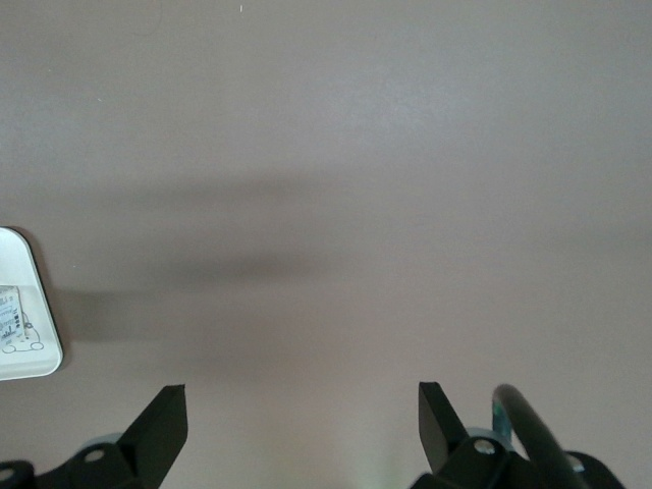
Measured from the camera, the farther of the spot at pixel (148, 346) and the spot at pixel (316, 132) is the spot at pixel (148, 346).
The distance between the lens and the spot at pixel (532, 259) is 21 inches.
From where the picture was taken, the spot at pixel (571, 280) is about 21 inches away.
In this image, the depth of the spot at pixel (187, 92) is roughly 19 inches.
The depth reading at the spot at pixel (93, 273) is 21 inches.
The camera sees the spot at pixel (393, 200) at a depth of 20 inches.
